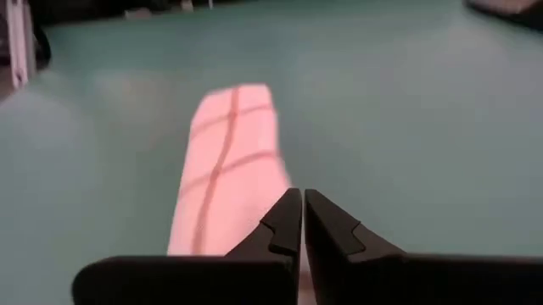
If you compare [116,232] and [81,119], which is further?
[81,119]

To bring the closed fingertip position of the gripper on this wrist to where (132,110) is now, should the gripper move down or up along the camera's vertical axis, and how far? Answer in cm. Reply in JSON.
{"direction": "up", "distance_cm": 7.0}

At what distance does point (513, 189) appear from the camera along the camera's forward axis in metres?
0.197

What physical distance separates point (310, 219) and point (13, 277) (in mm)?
208

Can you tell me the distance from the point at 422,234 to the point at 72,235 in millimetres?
242

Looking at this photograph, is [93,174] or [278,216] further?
[93,174]

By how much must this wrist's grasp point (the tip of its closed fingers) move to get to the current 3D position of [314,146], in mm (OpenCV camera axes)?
(27, -25, 143)

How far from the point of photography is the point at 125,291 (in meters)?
0.035

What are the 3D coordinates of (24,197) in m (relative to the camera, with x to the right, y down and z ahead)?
(-0.212, 0.037, 0.231)

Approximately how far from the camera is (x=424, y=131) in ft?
0.843

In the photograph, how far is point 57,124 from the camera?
0.317 meters

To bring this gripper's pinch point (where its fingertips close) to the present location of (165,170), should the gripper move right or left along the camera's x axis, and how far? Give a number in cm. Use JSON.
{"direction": "left", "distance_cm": 10.6}

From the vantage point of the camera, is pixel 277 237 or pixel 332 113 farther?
pixel 332 113

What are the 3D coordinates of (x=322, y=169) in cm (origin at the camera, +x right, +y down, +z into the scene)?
(4.1, 1.3, 22.8)

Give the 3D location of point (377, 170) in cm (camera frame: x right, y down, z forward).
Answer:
(8.4, 1.4, 22.3)

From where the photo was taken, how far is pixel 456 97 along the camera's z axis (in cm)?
29.8

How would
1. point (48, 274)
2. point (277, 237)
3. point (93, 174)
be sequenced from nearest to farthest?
point (277, 237), point (48, 274), point (93, 174)

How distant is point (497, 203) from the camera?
7.43 inches

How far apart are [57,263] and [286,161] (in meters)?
0.177

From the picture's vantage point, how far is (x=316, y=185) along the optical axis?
21.6 cm

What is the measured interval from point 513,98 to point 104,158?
0.420m

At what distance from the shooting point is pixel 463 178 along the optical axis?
20.9 cm

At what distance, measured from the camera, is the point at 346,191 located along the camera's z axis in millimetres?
210

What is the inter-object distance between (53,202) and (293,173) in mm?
200

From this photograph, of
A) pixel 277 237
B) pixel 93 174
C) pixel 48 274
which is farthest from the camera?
pixel 93 174

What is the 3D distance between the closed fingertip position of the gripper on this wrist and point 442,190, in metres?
0.148

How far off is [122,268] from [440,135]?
0.278 meters
